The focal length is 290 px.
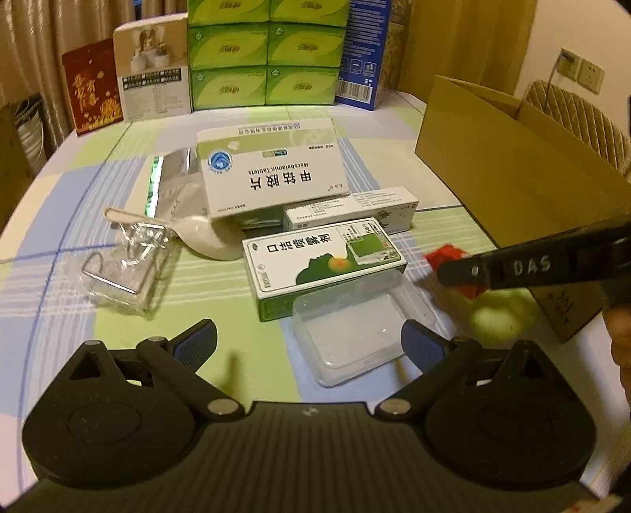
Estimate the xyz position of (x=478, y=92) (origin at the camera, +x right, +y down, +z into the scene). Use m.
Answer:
(0.248, -0.237, 0.340)

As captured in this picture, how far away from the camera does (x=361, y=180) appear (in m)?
0.342

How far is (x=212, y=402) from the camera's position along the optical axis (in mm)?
61

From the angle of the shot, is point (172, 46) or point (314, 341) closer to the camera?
point (314, 341)

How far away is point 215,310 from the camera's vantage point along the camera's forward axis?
20.7cm

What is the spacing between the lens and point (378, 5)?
370 millimetres

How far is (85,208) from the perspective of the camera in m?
0.265

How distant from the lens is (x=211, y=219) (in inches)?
8.42

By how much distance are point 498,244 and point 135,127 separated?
0.570m

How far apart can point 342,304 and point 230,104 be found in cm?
42.6

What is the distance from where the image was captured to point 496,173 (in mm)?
266

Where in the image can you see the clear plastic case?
(355, 336)

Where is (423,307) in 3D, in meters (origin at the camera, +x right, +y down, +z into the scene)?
(0.091, 0.045, 0.224)

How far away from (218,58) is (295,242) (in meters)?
0.388

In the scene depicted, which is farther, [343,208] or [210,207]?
[343,208]

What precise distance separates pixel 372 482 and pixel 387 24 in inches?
22.75

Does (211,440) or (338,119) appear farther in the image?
(338,119)

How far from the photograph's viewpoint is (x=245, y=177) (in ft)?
0.715
